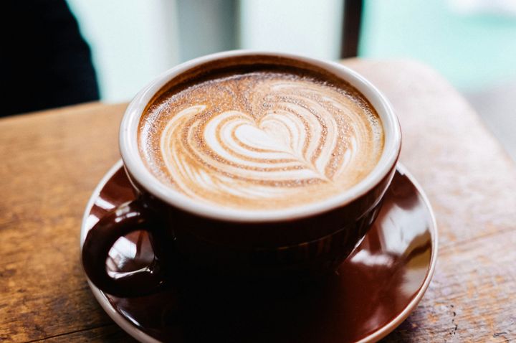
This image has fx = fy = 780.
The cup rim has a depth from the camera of 259 mm.
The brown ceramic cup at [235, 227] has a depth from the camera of 260 mm.
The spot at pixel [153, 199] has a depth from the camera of 269 mm.
